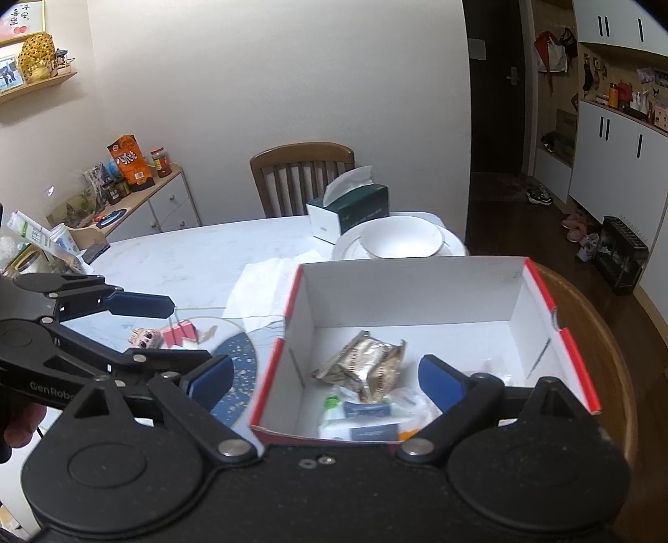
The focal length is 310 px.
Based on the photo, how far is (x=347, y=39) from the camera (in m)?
0.91

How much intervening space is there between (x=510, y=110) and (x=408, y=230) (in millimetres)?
2851

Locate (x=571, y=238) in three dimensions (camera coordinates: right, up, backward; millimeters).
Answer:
(1731, 335, -1684)

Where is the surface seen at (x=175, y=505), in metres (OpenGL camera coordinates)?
(-0.024, -0.035, -0.036)

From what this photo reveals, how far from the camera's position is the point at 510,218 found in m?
2.03

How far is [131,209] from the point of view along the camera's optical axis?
0.97 meters

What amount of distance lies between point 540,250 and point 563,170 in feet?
3.02

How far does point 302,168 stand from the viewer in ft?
4.15

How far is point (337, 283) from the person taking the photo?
0.38m

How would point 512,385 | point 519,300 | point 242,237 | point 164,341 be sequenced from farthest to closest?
point 242,237, point 164,341, point 519,300, point 512,385

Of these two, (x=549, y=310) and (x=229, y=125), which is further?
(x=229, y=125)

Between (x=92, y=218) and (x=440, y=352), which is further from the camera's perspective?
(x=92, y=218)

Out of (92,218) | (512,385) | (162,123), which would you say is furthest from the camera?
(162,123)

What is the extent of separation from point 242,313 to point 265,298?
44 mm

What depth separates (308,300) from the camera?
1.315 feet

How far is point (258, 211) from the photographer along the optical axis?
1431 mm

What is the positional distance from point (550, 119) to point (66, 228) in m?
3.30

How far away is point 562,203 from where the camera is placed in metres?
2.01

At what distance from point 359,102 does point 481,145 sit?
2.04 meters

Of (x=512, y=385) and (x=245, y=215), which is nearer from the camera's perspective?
(x=512, y=385)

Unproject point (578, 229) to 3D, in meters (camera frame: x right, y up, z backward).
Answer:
(1.858, 0.417, -1.713)

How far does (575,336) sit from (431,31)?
1.16 meters

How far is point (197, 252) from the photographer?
66.0 cm
